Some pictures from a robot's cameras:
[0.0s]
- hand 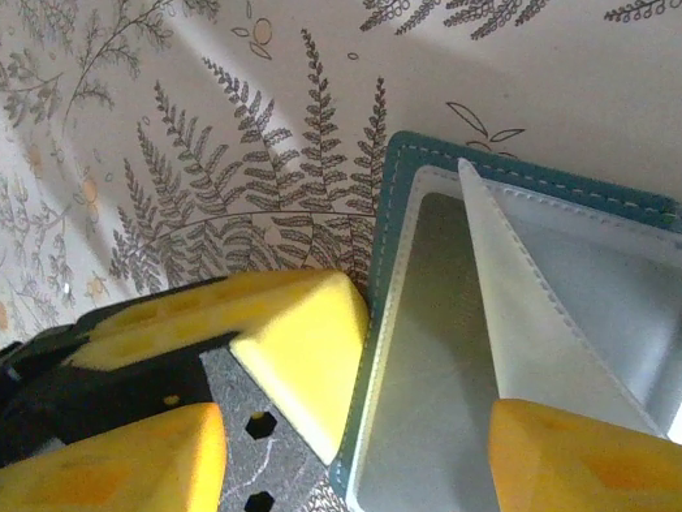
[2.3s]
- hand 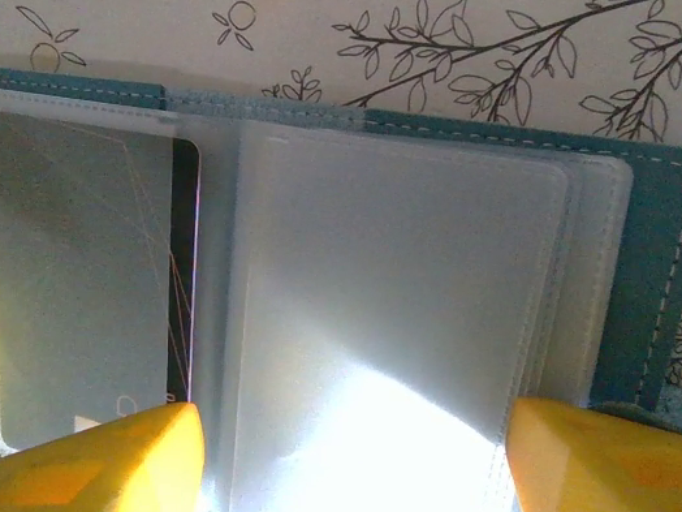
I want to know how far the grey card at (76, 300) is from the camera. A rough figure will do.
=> 12 centimeters.
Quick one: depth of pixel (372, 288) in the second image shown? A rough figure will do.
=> The depth is 9 centimeters.
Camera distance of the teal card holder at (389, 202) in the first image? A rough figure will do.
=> I'd estimate 12 centimeters.
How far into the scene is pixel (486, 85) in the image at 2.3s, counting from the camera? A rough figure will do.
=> The depth is 9 centimeters.
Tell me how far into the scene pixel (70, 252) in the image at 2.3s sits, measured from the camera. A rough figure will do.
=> It's roughly 11 centimeters from the lens.
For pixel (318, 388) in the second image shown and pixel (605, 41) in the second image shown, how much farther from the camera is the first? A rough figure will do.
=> About 2 centimeters further away.
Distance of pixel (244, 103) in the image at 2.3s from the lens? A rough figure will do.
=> About 10 centimeters from the camera.
